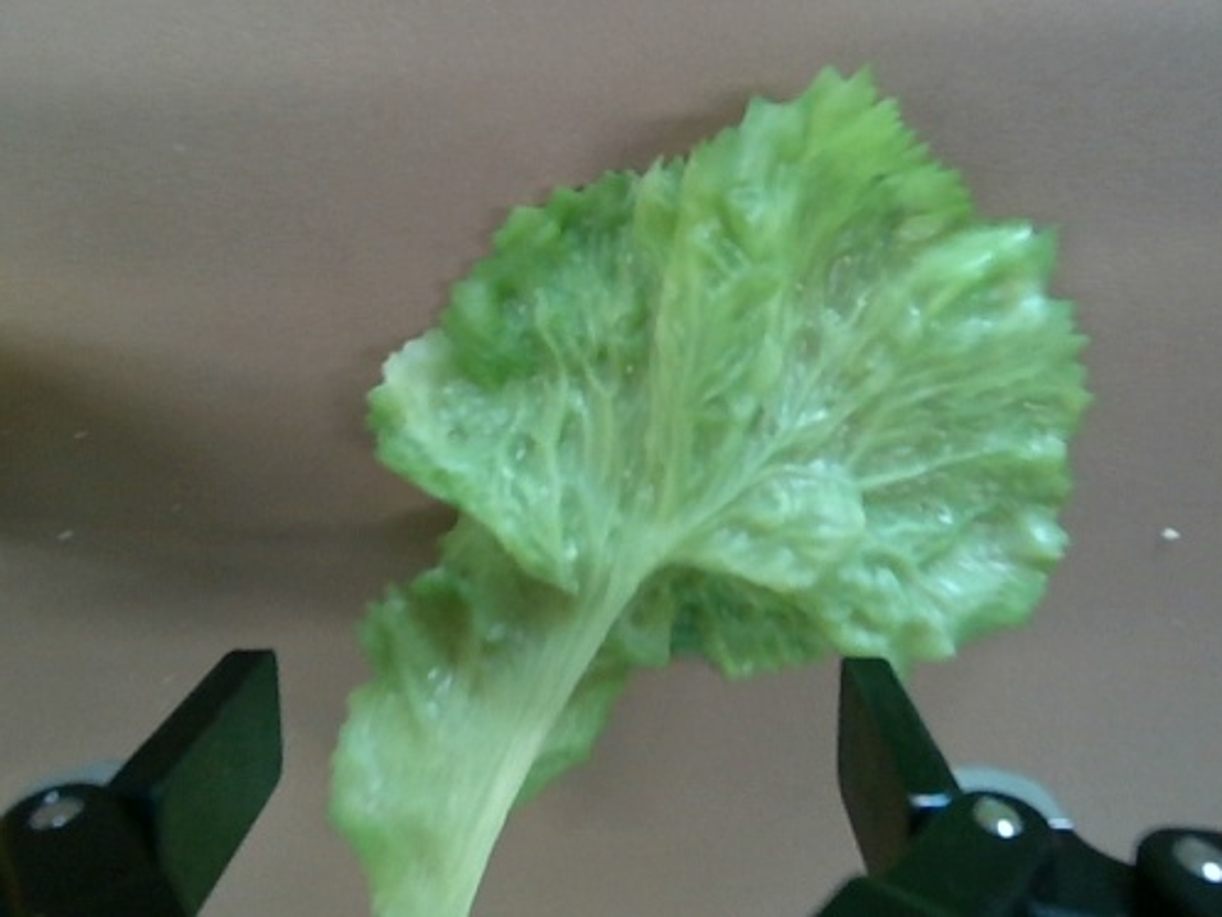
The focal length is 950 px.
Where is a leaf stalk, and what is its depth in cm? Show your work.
Pixel: (480, 760)
Edge pixels: (435, 702), (544, 753)
Span in the image = sqrt((544 - 435)**2 + (753 - 702)**2) = 120 px
Actual span ~ 2.2 cm
Distance = focal length * actual span / span in the image = 950 * 2.2 / 120 = 17.4 cm
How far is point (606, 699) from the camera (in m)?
0.19
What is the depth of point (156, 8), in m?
0.15
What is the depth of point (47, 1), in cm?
15.3
